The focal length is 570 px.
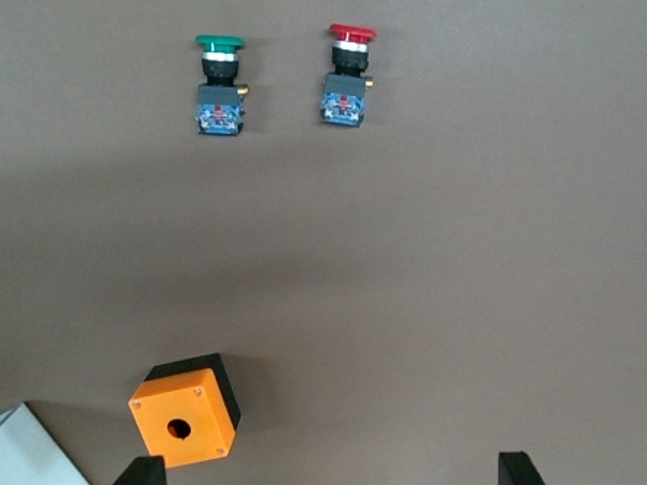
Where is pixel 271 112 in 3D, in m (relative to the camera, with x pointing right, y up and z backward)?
(-0.044, 0.113, -0.499)

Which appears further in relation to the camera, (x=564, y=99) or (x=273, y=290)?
(x=273, y=290)

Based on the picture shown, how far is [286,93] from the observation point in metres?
0.49

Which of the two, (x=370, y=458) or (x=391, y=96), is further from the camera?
(x=370, y=458)

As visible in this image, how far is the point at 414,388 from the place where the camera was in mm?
567

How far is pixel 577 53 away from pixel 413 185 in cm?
17.8

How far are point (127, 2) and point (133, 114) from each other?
0.09m

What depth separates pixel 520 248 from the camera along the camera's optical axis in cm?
51.6

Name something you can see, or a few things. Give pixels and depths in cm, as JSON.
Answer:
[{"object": "green button", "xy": [220, 83], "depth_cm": 47.5}]

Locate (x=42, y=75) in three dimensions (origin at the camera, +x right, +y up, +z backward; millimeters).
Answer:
(-238, 143, -503)

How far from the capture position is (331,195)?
51.6cm

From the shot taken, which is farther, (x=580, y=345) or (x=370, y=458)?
(x=370, y=458)

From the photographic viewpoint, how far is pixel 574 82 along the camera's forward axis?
47.1 centimetres

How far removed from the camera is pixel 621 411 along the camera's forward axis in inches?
22.00

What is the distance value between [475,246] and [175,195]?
0.28 m

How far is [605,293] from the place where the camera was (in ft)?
1.72

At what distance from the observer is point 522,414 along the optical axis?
568mm

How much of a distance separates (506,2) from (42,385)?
571 millimetres
